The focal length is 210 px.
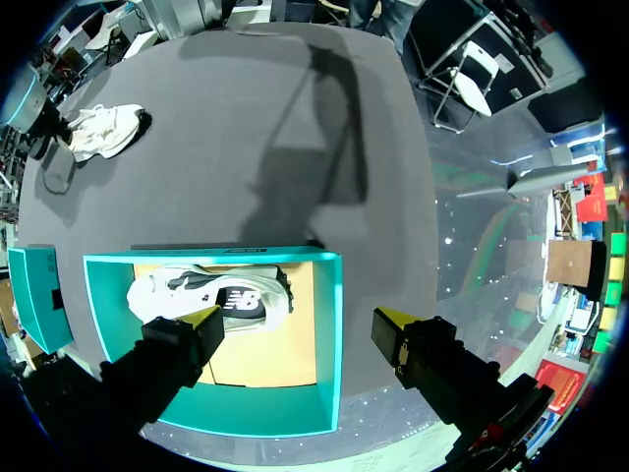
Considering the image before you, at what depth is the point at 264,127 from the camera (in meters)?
0.347

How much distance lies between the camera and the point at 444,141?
1.287 meters

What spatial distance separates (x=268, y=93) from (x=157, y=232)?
347 millimetres

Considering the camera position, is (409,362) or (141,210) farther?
(141,210)

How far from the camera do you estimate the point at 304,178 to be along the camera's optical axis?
35.7 centimetres

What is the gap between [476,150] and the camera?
1362mm

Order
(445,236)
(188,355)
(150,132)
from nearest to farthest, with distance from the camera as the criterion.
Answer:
(188,355), (150,132), (445,236)

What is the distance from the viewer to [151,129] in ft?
1.019

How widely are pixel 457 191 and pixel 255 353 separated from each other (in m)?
1.694

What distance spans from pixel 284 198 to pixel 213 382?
1.311 ft

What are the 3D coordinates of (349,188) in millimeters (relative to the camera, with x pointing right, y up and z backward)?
(76, 86, -369)

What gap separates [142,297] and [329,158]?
40.3 centimetres

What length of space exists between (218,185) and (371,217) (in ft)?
0.933

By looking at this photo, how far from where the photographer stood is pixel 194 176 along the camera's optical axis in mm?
328

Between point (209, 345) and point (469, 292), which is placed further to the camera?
point (469, 292)

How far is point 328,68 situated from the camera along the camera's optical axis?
0.364m

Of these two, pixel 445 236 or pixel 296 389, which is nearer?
pixel 296 389

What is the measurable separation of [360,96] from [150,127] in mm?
466

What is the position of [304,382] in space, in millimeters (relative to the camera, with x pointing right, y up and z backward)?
(-7, -298, -348)

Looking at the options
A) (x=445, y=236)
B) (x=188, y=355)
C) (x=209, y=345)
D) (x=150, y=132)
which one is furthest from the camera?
(x=445, y=236)

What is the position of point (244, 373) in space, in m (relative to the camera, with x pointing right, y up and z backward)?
(-0.124, -0.270, -0.330)

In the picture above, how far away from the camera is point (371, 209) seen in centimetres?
37.5

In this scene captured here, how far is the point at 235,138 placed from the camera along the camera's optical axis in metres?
0.339
